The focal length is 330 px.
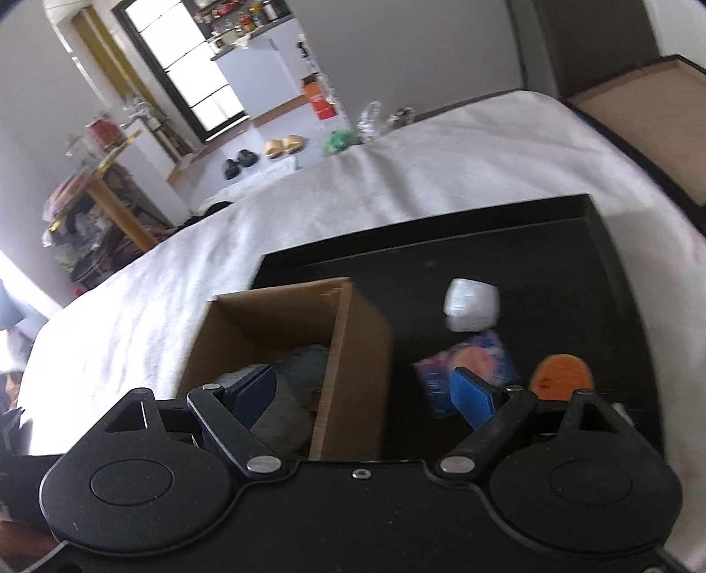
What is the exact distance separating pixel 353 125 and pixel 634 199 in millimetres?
1255

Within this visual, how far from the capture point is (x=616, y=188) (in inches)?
10.97

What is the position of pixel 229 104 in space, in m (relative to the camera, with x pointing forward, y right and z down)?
(2.455, -1.202, -1.688)

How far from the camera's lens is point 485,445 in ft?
0.203

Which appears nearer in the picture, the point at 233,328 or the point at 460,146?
the point at 233,328

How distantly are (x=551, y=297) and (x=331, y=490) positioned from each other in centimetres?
26.6

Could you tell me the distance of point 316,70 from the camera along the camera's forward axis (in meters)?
1.321

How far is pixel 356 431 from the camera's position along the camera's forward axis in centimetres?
19.8

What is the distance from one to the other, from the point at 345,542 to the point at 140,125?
300.7cm

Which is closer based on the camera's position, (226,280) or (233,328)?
(233,328)

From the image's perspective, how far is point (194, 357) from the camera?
0.830ft

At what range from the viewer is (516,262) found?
286 millimetres

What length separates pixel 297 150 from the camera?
1.667 metres

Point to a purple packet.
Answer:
(468, 365)

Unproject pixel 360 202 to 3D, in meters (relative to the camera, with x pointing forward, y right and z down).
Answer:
(0.446, -0.002, -0.123)

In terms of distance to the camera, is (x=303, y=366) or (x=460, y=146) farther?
(x=460, y=146)

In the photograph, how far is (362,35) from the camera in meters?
1.007

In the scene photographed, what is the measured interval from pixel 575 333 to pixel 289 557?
0.267 meters

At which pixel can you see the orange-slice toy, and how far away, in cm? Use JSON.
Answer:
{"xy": [562, 375], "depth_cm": 19.0}
